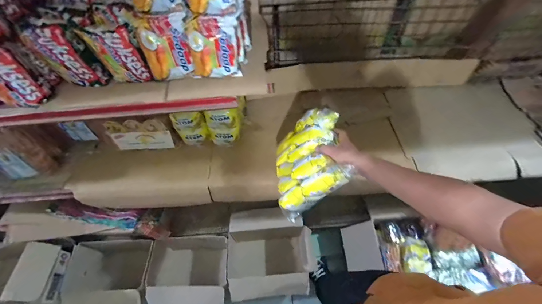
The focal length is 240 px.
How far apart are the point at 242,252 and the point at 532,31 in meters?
1.51

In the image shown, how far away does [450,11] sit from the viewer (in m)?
0.84

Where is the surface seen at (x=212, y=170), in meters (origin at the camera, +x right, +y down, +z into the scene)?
(-0.208, 0.067, 0.864)

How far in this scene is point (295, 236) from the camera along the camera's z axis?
1306mm

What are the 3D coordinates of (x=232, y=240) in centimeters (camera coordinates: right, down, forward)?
(-18.6, 42.5, 116.4)

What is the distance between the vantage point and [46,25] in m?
0.45

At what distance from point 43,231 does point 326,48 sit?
52.97 inches

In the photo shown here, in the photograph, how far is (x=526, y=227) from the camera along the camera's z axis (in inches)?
10.89

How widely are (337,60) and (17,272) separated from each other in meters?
1.38

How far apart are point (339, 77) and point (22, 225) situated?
4.476 ft

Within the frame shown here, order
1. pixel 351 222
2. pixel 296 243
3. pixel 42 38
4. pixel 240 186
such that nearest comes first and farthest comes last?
pixel 42 38 < pixel 240 186 < pixel 351 222 < pixel 296 243

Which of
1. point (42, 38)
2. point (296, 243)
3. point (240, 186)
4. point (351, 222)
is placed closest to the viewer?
point (42, 38)

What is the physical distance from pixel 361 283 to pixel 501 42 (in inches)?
47.75

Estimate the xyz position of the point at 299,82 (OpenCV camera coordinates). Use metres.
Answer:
(0.113, -0.277, 0.971)

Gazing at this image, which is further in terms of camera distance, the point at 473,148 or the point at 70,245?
the point at 70,245

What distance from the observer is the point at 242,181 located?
0.90 meters

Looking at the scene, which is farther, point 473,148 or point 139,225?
point 139,225

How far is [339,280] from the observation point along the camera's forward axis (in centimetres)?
118.2

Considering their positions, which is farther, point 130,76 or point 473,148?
point 473,148

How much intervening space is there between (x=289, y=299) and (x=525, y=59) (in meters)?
1.49

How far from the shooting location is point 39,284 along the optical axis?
87.6 centimetres

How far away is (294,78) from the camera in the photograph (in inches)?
37.96

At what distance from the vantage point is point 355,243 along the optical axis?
1.49 meters
